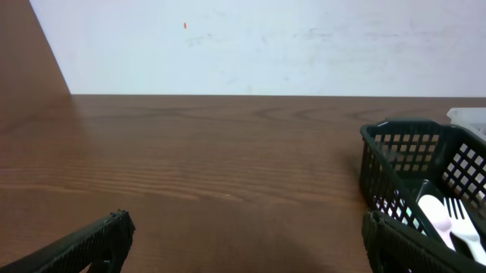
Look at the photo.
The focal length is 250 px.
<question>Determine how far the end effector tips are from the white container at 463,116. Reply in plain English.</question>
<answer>The separation between the fingertips and the white container at 463,116 measures 39.0 cm.</answer>
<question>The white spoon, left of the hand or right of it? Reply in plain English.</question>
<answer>To reach the white spoon, the hand has to go right.</answer>
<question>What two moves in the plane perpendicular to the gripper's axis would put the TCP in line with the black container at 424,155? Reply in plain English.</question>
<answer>Aligning the claw with the black container at 424,155 in the tool frame takes 23.7 cm to the right and 9.3 cm down.</answer>
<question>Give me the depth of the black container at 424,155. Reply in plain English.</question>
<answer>From where the picture was taken, the black container at 424,155 is about 32.4 cm away.</answer>
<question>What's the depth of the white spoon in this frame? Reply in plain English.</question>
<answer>The white spoon lies at roughly 28.3 cm from the camera.</answer>
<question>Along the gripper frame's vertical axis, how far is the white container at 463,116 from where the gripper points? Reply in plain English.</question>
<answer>The up/down offset of the white container at 463,116 from the tool axis, in gripper coordinates, is 5.0 cm down.</answer>
